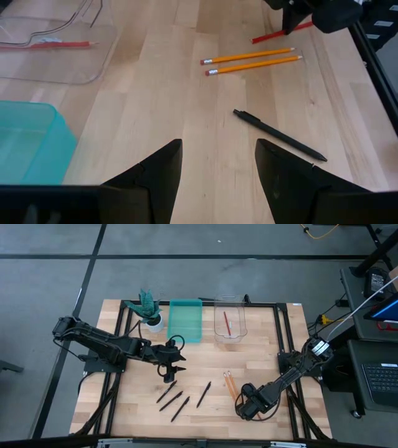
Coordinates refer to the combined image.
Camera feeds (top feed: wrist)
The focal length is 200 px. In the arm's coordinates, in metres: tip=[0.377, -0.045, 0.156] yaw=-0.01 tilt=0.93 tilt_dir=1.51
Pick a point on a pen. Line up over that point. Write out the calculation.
Pen: at (280, 135)
Spot straight below the gripper: (200, 202)
Error right in the image ≈ 0.118 m
Error up in the image ≈ 0.091 m
Image right, in the arm's axes = (cos(yaw), sin(yaw)) = (cos(-0.01), sin(-0.01)) = (1.000, -0.010)
Image up, in the arm's axes = (-sin(yaw), cos(yaw)) = (0.010, 1.000)
Move = error right × image right + error up × image up = 0.118 × (1.000, -0.010) + 0.091 × (0.010, 1.000) = (0.119, 0.090) m
Target = tip + move = (0.377, -0.045) + (0.119, 0.090) = (0.496, 0.045) m
Distance to move = √(0.119² + 0.090²) = 0.149 m
Lined up before moving (within 0.02 m)? 0.149 ≥ 0.02, so no
